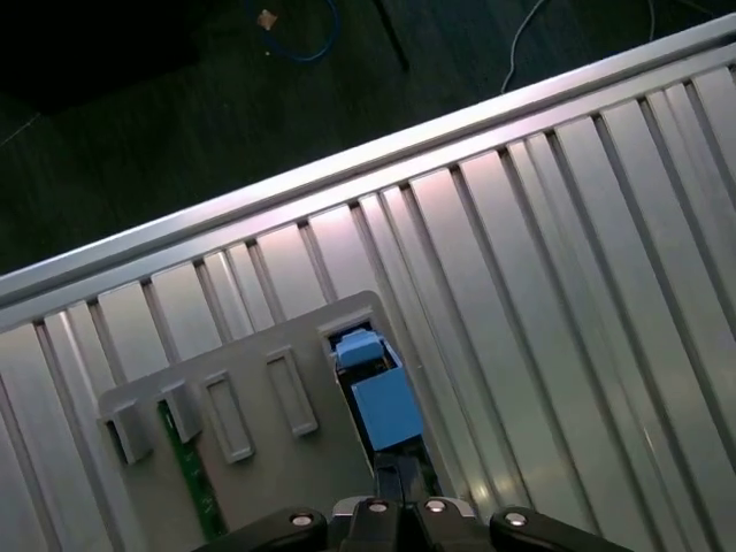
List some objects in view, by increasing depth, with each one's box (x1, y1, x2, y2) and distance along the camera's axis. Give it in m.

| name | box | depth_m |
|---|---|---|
| blue plastic block | [335, 329, 383, 369] | 0.167 |
| blue plastic block | [352, 368, 423, 451] | 0.169 |
| green circuit board | [158, 401, 228, 542] | 0.293 |
| gray plastic tray | [100, 292, 393, 552] | 0.313 |
| blue cable | [262, 0, 340, 63] | 1.170 |

